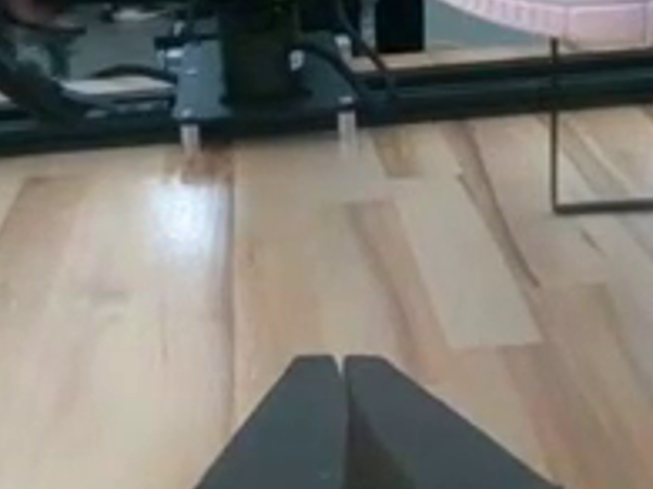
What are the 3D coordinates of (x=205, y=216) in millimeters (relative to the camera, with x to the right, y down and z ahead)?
(-71, -17, 624)

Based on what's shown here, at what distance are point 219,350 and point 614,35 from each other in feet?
0.73

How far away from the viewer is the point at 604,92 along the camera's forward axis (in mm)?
760

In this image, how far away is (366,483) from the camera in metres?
0.09

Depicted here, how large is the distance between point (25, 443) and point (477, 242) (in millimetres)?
259

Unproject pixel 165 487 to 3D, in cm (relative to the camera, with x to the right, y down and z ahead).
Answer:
(-5.9, 8.8, 39.4)

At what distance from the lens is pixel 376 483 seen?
87 millimetres

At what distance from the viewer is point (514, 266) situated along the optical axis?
0.55 m

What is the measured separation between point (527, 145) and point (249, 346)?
0.29 metres

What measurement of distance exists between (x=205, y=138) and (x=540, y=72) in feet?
0.81

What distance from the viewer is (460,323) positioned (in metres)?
0.49

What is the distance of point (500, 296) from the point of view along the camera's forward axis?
51.6 cm

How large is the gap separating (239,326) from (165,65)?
397 millimetres

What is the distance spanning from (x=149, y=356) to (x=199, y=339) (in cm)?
2.6

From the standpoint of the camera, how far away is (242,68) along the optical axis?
0.74 m

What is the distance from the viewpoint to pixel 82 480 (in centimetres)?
40.1

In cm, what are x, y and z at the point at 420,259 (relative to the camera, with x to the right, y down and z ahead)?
(4.7, 0.7, 55.9)

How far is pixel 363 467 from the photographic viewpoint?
3.45 inches
